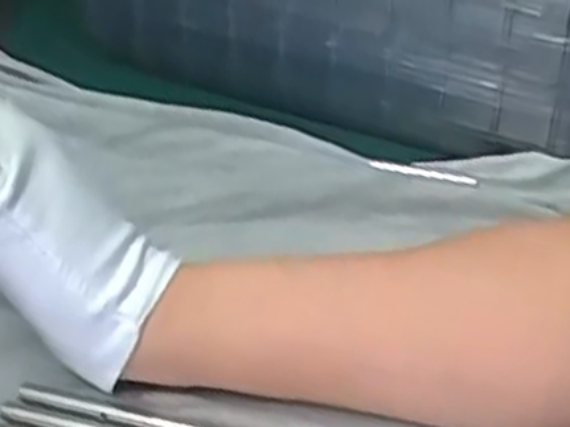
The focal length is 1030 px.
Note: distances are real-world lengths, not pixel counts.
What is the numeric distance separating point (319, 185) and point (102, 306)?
0.497 ft

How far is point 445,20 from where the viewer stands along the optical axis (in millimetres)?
460

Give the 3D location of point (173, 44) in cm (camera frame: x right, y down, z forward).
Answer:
(-5.7, -8.7, 54.5)

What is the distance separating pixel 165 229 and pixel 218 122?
0.059 metres

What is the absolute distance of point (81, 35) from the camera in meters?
0.569

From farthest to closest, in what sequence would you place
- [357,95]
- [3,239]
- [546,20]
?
[357,95], [546,20], [3,239]

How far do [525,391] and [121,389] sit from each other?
0.148 meters

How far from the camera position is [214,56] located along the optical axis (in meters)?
0.537

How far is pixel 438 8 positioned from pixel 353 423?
0.192 m

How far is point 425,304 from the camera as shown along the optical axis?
1.177 feet

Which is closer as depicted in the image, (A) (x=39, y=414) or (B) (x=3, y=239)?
(B) (x=3, y=239)

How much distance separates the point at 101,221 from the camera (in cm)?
36.8

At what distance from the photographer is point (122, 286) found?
35.7cm

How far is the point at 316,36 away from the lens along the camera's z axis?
50.0cm

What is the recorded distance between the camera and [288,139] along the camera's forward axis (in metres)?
0.487

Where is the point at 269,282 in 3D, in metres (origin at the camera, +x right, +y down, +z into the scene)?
(-0.005, 0.024, 0.365)

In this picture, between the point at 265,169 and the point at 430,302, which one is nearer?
the point at 430,302

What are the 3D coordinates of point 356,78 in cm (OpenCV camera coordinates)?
(3.5, -6.5, 50.3)

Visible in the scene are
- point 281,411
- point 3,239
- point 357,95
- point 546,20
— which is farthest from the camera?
point 357,95

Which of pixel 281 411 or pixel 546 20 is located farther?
pixel 546 20

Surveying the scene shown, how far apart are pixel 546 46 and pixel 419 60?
6.0 centimetres

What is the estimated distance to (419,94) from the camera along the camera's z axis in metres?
0.491

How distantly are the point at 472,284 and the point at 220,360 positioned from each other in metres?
0.094
